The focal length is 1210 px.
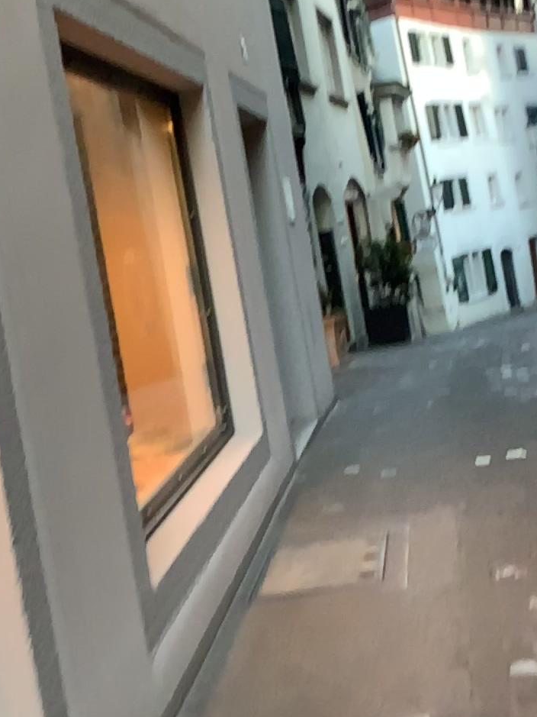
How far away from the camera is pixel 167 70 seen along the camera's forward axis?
187 inches

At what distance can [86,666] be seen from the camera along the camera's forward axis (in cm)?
283

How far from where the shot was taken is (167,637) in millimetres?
3593

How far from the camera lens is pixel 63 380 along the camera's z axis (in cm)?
289

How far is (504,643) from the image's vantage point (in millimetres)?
3635

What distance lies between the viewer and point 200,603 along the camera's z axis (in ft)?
13.4

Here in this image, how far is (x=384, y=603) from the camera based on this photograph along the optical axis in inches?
163
